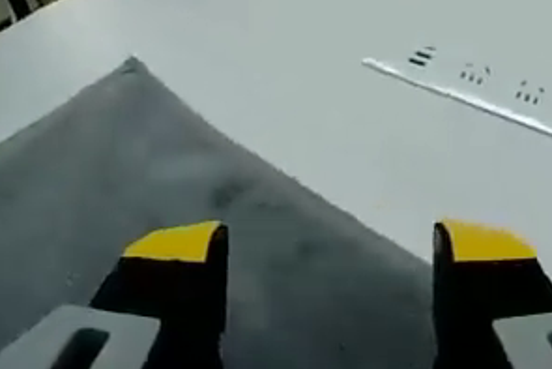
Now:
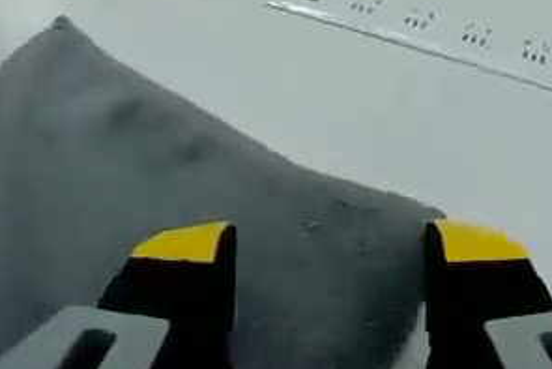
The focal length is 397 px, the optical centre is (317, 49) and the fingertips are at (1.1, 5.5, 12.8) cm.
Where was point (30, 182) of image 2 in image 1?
[86, 233]
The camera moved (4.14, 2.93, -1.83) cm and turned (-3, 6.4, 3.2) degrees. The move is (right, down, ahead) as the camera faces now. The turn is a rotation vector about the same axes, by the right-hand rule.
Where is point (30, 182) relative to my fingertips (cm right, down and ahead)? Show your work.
Match in image 1: (86, 233)
Lens distortion: too large to triangulate
Depth by eye ≈ 17.3 cm
Right of the camera ≈ -16.4 cm
Down from the camera ≈ 7.6 cm
From the fingertips = (right, down, depth) - fingertips = (-16.4, 7.6, 17.3) - (1.1, 5.5, 12.8) = (-17.5, 2.1, 4.5) cm
Would closing now pinch that exact spot? no
